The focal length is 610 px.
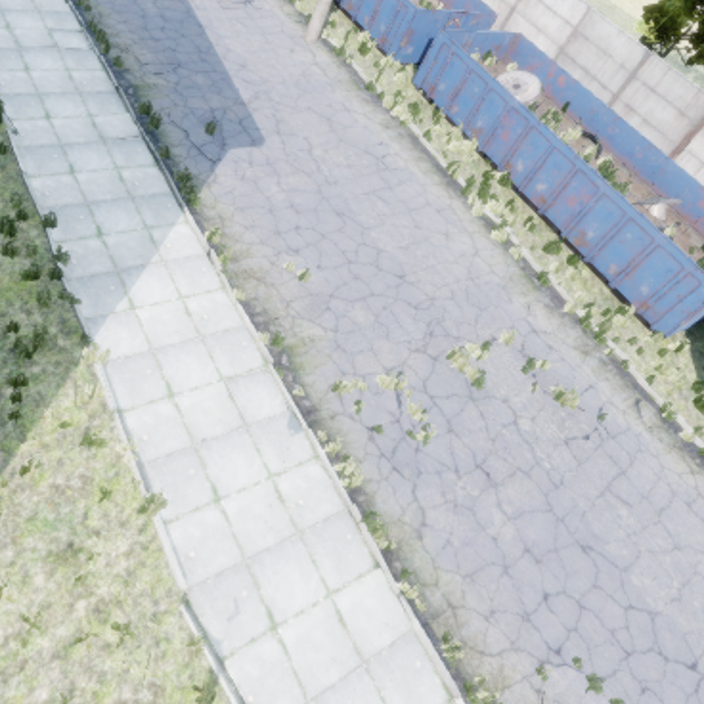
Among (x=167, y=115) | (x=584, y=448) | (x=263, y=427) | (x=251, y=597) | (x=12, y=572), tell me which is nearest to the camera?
(x=12, y=572)

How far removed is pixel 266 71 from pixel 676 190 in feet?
44.6

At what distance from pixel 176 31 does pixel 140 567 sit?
1591cm

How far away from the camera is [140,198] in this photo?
43.4 ft

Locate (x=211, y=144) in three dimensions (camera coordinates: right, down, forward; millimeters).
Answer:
(-3737, -5492, 15200)

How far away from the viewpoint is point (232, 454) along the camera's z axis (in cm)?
1082

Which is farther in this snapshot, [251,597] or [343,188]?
[343,188]

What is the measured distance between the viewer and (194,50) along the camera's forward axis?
57.3 ft

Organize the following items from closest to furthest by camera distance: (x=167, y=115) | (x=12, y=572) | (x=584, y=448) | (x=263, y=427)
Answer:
1. (x=12, y=572)
2. (x=263, y=427)
3. (x=584, y=448)
4. (x=167, y=115)

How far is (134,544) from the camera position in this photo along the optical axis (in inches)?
371

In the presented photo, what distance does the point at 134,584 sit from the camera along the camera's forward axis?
9165 millimetres

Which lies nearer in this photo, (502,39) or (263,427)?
(263,427)

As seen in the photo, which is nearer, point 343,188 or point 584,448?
point 584,448

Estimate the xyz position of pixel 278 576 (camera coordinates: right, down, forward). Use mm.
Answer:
(-1196, 3341, 10061)

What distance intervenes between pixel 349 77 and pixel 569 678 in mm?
17431

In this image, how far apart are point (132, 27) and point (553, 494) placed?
16961 mm

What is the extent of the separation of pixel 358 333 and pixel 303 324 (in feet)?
4.18

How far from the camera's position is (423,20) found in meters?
20.5

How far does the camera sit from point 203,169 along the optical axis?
14580 mm

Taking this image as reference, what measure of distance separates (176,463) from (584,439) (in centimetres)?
886

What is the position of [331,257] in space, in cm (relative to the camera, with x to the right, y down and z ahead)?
(-53, -234, 1455)

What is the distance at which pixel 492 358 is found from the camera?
1458 cm

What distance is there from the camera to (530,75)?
66.9 feet
